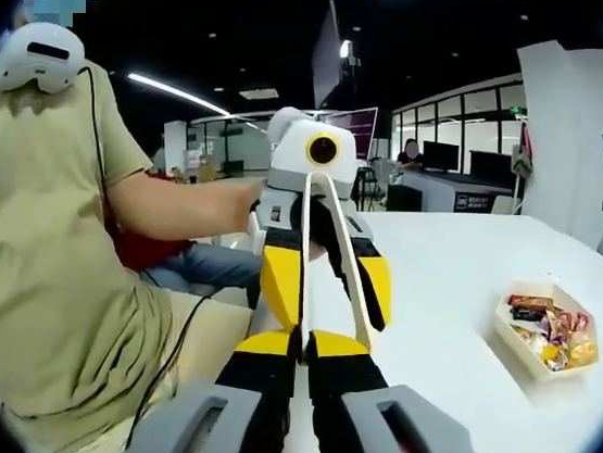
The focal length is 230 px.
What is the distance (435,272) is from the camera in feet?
1.146

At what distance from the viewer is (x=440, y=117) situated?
3.707 meters

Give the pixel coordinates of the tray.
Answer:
(517, 347)

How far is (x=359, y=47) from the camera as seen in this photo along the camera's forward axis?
100.54 inches

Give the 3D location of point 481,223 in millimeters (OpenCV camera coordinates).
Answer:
(626, -11, 615)

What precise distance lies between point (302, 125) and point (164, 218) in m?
0.227

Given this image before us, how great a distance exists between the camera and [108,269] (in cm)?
20.7

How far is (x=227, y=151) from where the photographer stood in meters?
4.838

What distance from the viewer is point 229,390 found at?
0.180 ft

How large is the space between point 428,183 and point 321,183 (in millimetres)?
2603

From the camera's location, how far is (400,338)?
21.8 centimetres

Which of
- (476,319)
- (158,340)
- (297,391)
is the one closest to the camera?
(297,391)

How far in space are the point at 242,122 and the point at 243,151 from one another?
700mm

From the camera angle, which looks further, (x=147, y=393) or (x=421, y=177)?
(x=421, y=177)

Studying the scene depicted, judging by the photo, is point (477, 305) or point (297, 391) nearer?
point (297, 391)

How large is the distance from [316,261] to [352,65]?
918mm

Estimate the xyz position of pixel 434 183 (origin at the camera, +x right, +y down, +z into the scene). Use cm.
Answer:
(145.7, -47.7, 218.9)

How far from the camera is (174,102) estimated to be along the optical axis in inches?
157.47
